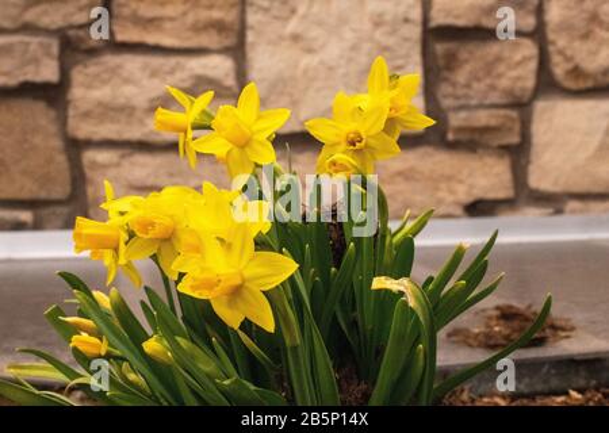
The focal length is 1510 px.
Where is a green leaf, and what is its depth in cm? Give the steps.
Pixel: (495, 356)
Endpoints: (433, 399), (551, 306)
Size in the image = √((551 - 433)² + (399 - 306)²) = 150 px
Actual size ≈ 8.8 cm
Distance from the camera = focal length × actual size / size in the image = 1510 × 8.8 / 150 = 88.6 cm
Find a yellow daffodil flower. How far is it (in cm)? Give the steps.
Pixel: (236, 278)
Endpoints: (175, 263), (275, 286)
Size in the image = √((275 - 175)² + (286 - 263)²) = 103 px
Actual size ≈ 5.2 cm
Distance from the camera = focal length × actual size / size in the image = 1510 × 5.2 / 103 = 76.2 cm
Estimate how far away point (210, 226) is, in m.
0.78
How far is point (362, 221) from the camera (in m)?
0.87
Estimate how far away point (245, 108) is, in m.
0.86
